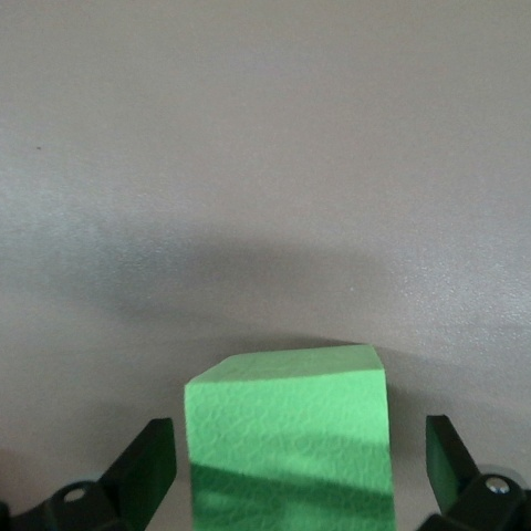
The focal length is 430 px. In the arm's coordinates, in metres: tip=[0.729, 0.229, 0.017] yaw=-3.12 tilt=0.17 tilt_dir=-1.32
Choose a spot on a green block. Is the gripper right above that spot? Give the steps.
Green block: pixel (289, 437)
Spot straight below the gripper: (301, 423)
Offset right in the image ≈ 0.000 m
Offset up in the image ≈ 0.008 m, ignoring height (the point only appears below the landing spot because of the viewpoint)
Image right, in the arm's axes = (cos(yaw), sin(yaw)) = (cos(-3.12), sin(-3.12)) = (-1.000, -0.022)
Image up, in the arm's axes = (-sin(yaw), cos(yaw)) = (0.022, -1.000)
Move = offset right × image right + offset up × image up = 0.000 × (-1.000, -0.022) + 0.008 × (0.022, -1.000) = (0.000, -0.008) m
Target = tip + move = (0.729, 0.229) + (0.000, -0.008) = (0.729, 0.221) m
Distance to move = √(0.000² + (-0.008)²) = 0.008 m
Lined up (within 0.02 m)? 0.008 < 0.02, so yes
